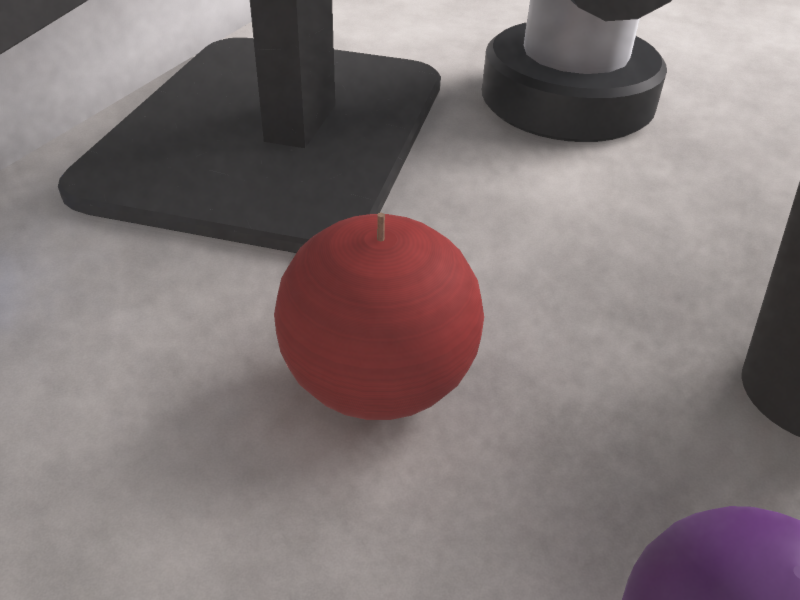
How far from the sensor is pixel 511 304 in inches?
13.59

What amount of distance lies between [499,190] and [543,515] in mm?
206

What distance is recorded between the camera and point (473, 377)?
310mm

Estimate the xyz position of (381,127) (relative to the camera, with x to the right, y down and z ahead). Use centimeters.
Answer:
(-1.1, -10.2, 44.6)

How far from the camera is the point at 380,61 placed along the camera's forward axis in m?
0.516

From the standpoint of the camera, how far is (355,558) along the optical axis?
247mm

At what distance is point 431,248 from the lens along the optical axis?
0.261 m

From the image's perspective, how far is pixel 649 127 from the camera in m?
0.477

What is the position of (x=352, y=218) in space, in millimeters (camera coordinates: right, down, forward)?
(-18, -30, 278)

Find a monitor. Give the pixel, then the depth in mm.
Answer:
[222,143], 427 mm

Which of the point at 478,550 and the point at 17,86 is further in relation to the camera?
the point at 17,86

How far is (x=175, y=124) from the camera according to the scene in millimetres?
442

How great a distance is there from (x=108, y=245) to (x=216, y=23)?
0.378 metres

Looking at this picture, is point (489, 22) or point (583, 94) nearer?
point (583, 94)

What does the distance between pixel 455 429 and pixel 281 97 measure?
21.7 cm

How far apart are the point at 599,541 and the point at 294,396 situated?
12.6 cm

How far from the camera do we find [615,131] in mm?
455
